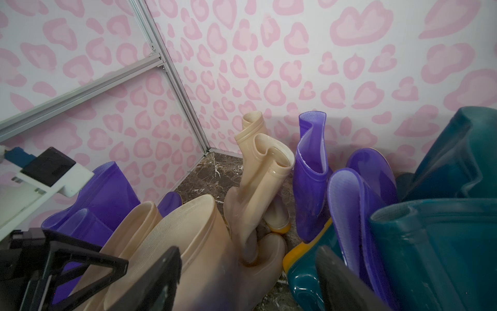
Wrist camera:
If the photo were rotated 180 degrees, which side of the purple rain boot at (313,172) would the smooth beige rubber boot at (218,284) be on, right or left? right
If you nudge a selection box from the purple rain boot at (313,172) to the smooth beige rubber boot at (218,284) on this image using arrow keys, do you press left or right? left
